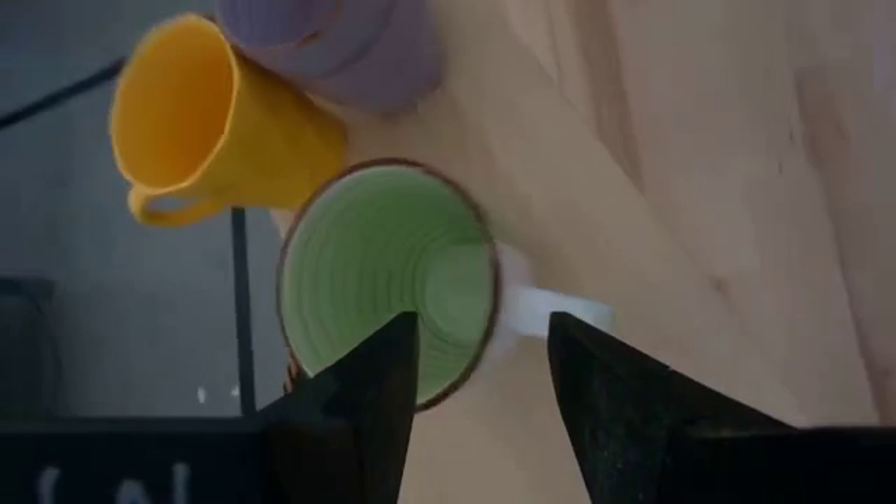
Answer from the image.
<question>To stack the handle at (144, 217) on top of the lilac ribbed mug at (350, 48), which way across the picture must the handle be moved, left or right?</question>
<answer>Right</answer>
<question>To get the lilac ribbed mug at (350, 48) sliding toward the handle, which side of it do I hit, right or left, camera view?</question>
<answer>Right</answer>
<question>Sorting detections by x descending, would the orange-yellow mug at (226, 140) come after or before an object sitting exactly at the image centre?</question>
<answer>After</answer>
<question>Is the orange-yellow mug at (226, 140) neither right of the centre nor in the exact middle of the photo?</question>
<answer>Yes</answer>
